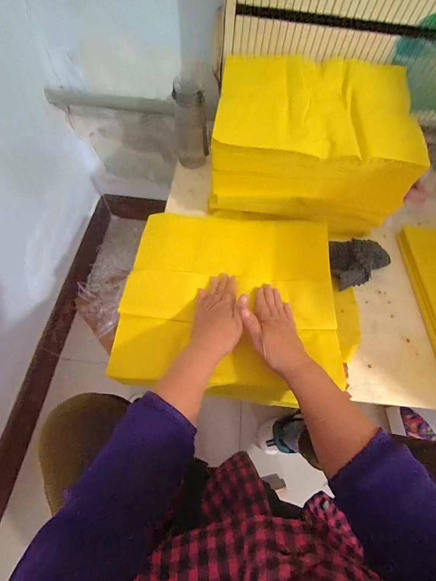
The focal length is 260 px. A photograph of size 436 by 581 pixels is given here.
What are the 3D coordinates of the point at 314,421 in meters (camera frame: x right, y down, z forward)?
(0.116, 0.157, 0.313)

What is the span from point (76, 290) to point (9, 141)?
1.563 ft

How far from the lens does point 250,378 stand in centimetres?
41.1

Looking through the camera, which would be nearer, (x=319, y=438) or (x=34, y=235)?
(x=319, y=438)

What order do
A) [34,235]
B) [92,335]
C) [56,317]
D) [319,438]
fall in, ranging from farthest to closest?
[92,335]
[56,317]
[34,235]
[319,438]

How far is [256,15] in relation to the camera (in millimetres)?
506

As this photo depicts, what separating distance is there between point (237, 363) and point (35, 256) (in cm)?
66.4

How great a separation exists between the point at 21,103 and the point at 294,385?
2.930 feet

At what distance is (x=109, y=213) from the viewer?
1.101 m

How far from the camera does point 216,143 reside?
16.81 inches

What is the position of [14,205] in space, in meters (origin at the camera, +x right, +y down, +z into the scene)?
(-0.508, -0.212, 0.651)

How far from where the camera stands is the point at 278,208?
0.555 meters

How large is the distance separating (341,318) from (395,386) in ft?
0.475

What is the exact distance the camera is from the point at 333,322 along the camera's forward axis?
436 mm

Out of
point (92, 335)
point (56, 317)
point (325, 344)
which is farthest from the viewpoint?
point (92, 335)

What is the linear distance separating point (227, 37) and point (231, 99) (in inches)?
6.66

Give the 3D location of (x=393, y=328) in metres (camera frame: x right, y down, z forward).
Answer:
(0.345, 0.075, 0.514)

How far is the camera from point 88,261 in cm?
99.3

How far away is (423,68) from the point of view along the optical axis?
0.562 metres

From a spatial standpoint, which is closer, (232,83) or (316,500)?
(316,500)

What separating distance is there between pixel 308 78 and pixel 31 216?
2.449ft

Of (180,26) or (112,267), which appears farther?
(112,267)

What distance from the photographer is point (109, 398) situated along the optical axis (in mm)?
482
